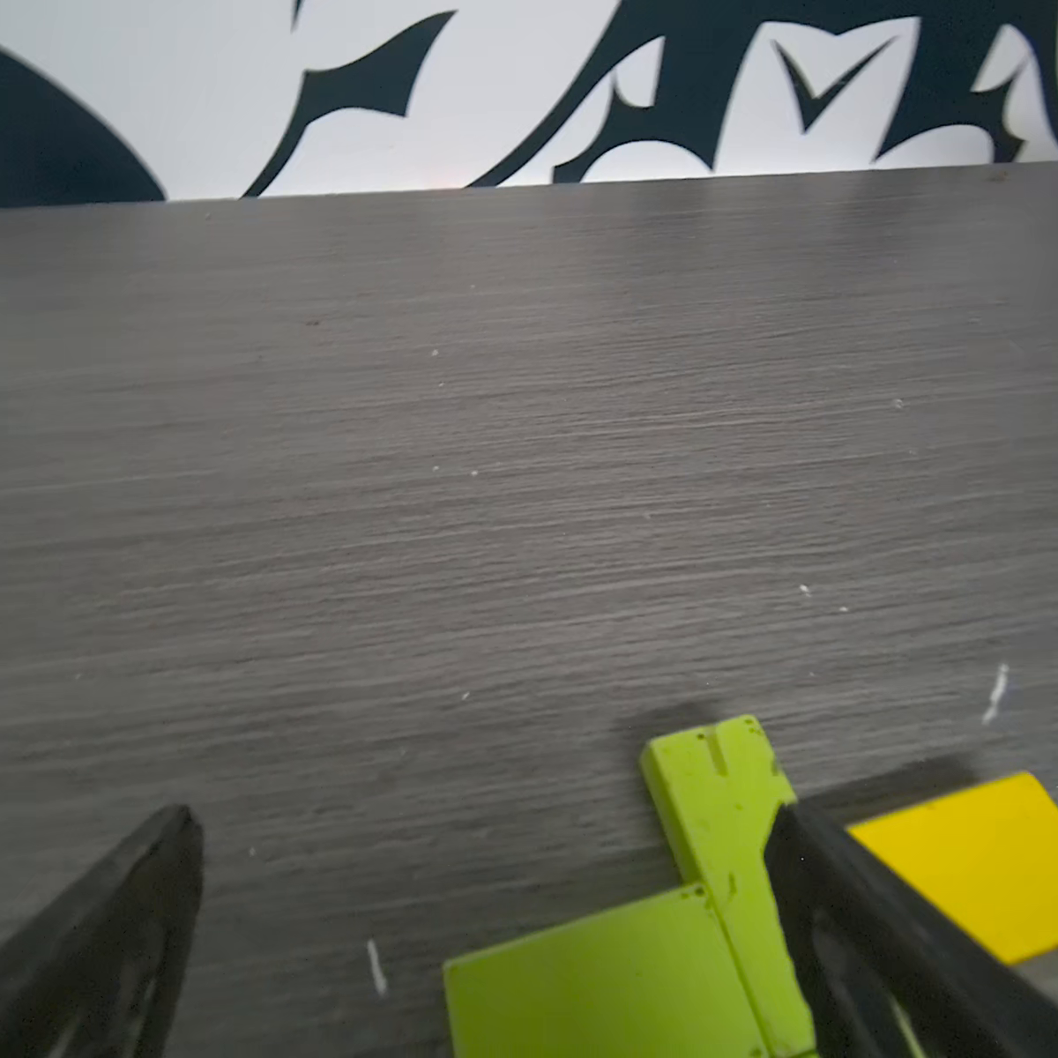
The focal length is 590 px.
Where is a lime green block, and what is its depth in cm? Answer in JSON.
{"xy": [609, 986], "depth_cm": 12.5}
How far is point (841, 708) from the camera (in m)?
0.173
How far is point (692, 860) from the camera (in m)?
0.141
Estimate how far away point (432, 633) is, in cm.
18.7
